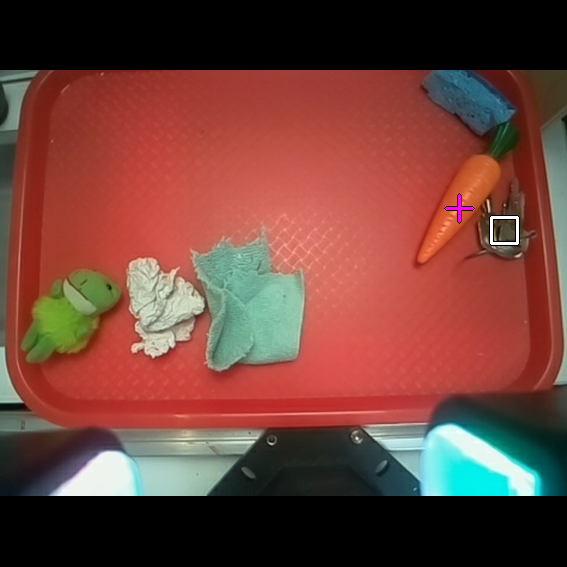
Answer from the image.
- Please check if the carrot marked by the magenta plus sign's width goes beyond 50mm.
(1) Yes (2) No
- (2) No
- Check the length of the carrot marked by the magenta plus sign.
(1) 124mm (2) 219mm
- (1) 124mm
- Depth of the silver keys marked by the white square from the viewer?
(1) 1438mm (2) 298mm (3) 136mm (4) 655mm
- (2) 298mm
